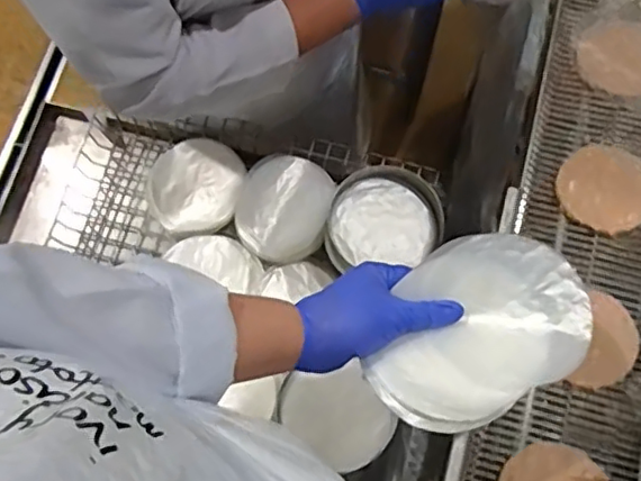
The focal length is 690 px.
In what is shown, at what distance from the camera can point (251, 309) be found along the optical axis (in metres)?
0.474

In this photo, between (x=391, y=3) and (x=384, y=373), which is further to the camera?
(x=391, y=3)

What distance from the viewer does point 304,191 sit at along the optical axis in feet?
2.999

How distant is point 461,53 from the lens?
173.3 cm

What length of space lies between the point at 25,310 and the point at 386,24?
1.386m

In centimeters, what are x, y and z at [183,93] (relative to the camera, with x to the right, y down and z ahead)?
(-13.6, -14.6, 68.2)

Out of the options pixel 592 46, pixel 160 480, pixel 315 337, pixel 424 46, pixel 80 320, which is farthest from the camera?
pixel 424 46

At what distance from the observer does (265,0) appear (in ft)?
2.327

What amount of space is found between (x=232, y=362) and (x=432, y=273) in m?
0.174

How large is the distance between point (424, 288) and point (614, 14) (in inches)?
14.95

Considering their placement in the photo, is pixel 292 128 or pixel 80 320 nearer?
pixel 80 320

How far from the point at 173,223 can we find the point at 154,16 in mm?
382

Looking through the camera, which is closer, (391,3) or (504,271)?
(504,271)

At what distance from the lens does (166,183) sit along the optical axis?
0.936 metres

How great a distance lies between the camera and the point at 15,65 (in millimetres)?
1852

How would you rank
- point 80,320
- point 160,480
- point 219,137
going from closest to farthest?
1. point 160,480
2. point 80,320
3. point 219,137

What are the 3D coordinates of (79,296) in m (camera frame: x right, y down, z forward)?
(-0.138, 0.032, 0.394)

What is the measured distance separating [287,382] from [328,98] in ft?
1.405

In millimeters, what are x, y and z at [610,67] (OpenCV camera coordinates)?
(284, -169, 672)

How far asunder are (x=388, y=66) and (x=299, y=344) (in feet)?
4.290

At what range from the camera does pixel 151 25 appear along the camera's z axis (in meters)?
0.624

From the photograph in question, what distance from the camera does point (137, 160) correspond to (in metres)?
0.997

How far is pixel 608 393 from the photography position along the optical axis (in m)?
0.568
